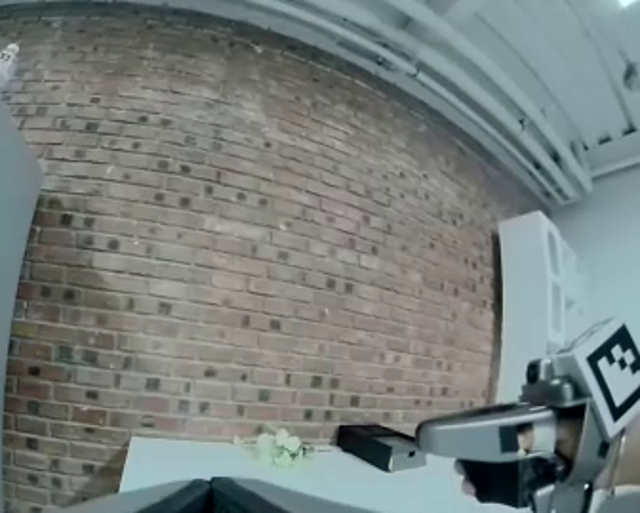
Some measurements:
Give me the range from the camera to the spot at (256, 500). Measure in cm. roughly 6.3 centimetres
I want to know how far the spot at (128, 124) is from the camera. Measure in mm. roughly 848 millimetres
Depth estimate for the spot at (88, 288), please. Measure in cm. roughly 64.6 centimetres
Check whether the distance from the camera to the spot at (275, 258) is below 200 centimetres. yes
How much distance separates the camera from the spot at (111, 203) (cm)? roughly 75.0 centimetres
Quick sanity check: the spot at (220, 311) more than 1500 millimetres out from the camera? no
